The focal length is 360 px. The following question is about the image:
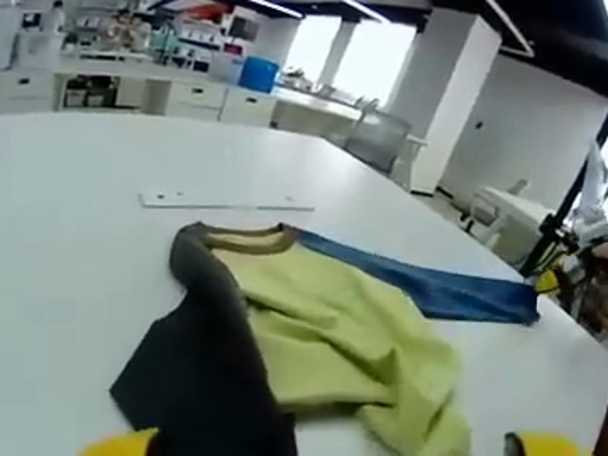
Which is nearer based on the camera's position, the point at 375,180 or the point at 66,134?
the point at 66,134

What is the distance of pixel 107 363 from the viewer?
22.8cm

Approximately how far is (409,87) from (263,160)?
4.30 metres

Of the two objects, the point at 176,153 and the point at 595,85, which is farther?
the point at 595,85

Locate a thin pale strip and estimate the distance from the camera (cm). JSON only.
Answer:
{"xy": [224, 202], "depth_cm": 54.5}

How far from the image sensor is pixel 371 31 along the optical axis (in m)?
5.74

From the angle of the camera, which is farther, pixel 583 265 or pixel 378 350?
pixel 583 265

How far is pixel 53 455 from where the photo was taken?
0.15 m

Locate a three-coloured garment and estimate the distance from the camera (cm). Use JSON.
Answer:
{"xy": [304, 339], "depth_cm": 30.4}

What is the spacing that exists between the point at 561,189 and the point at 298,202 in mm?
4793

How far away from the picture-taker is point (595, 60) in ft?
9.74

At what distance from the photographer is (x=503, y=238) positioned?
8.236 ft

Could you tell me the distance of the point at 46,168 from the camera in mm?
481

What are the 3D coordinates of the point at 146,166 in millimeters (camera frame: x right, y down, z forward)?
(-279, -116, 590)

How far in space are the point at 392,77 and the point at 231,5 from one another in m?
3.59

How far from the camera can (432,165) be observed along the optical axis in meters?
4.63

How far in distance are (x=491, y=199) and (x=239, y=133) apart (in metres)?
1.87

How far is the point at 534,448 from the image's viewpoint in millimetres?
77

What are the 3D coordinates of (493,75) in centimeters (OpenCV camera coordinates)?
(280.8, -248.0, 461.1)
